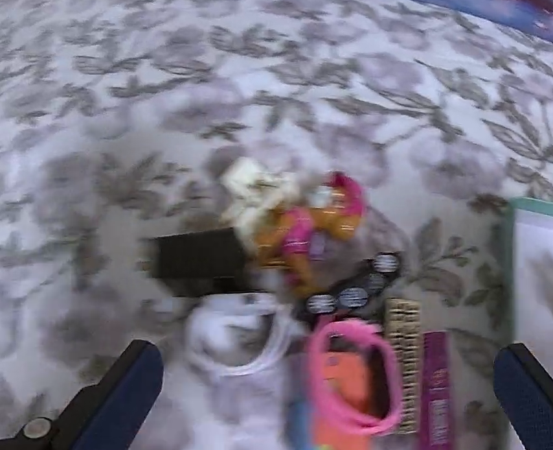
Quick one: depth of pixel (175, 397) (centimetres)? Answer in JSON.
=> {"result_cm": 21.7}
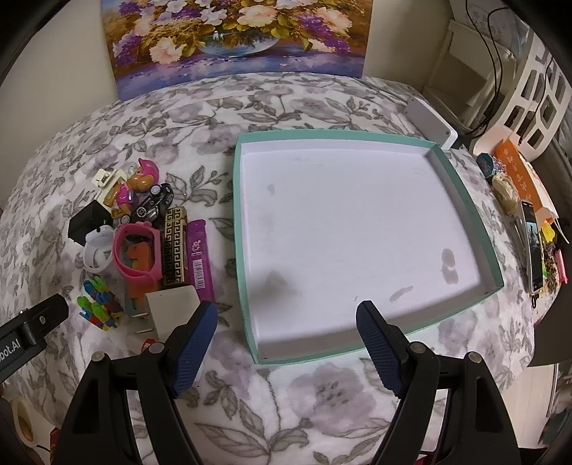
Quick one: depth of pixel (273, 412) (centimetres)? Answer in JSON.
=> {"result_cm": 14.1}
